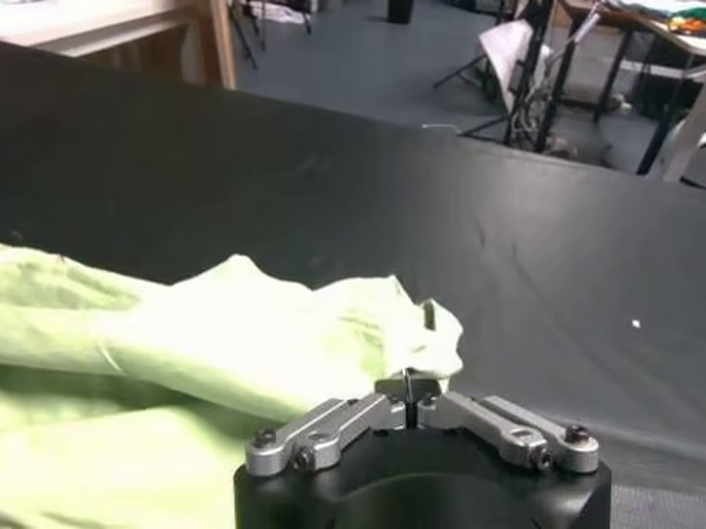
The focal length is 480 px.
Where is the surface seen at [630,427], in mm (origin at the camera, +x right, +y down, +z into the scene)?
(162, 95, 263)

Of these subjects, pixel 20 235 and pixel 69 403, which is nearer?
pixel 69 403

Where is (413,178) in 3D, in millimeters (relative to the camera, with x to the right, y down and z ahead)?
(61, -86, 476)

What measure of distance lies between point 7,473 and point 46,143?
38.5cm

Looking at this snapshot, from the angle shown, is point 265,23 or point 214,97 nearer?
point 214,97

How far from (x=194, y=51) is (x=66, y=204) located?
0.977 m

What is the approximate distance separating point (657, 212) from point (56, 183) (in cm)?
56.8

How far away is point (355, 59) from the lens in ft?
11.958

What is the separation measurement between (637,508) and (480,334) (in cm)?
13.0

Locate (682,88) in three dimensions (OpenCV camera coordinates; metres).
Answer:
(1.353, -0.724, 1.858)

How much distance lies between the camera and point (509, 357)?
30.0 cm

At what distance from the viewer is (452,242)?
395mm

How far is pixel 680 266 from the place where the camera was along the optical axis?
38.9 cm

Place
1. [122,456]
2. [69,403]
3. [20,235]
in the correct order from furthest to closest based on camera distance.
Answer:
[20,235]
[69,403]
[122,456]

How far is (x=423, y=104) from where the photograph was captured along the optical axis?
2.977 m

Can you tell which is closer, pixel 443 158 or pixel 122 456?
pixel 122 456

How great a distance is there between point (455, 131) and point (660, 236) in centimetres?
238.0

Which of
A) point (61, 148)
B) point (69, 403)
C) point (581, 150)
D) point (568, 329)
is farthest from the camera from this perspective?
point (581, 150)

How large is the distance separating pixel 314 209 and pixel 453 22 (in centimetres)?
538.4

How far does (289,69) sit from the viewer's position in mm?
3316

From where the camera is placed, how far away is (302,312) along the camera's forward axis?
0.280m

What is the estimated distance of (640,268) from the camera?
38.4 centimetres

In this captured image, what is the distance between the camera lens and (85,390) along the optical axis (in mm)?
258
